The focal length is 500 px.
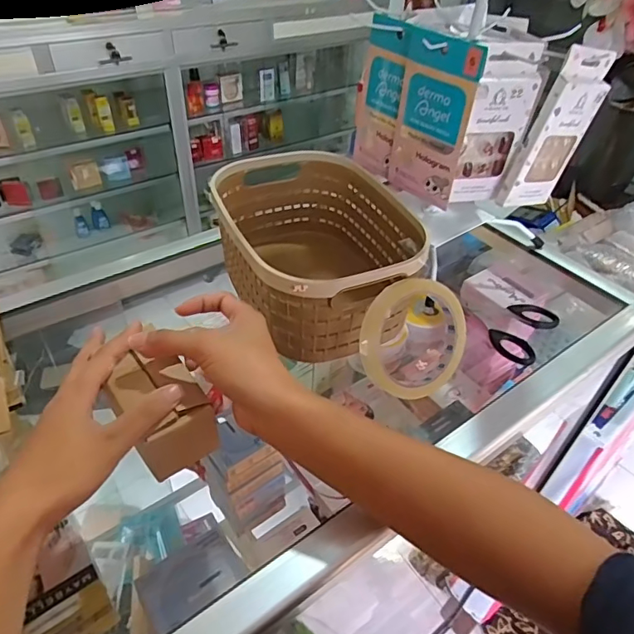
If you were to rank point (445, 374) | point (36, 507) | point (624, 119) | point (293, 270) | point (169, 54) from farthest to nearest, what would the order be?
point (169, 54) → point (624, 119) → point (293, 270) → point (445, 374) → point (36, 507)

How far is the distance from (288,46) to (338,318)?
171.7cm

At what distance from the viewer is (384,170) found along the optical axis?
0.529 metres

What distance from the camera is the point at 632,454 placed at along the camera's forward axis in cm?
154.9

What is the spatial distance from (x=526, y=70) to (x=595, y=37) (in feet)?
2.663

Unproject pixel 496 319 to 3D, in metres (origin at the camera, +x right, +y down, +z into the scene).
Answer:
(0.216, 0.002, 0.607)

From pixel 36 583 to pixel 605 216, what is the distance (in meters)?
0.956

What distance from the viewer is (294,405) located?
31.4 cm

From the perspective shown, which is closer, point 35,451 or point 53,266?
point 35,451

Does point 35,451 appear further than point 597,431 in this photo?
No

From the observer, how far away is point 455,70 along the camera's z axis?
41.8 centimetres

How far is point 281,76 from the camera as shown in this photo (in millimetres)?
1952

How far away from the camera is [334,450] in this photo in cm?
31.2

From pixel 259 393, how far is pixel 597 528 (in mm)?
1472

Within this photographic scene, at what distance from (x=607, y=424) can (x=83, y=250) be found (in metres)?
1.733

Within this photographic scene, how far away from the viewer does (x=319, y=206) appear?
1.888ft

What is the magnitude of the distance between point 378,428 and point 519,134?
1.032 feet

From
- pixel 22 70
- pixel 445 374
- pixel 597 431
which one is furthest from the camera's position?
pixel 22 70

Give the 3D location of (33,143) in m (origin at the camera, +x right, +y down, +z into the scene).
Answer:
(-0.887, -0.542, 1.579)

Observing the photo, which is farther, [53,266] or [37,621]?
[53,266]

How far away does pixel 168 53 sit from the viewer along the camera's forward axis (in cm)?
161.3

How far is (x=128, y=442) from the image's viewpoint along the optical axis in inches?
12.31

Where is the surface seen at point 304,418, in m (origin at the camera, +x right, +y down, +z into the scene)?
(-0.008, 0.063, 0.313)
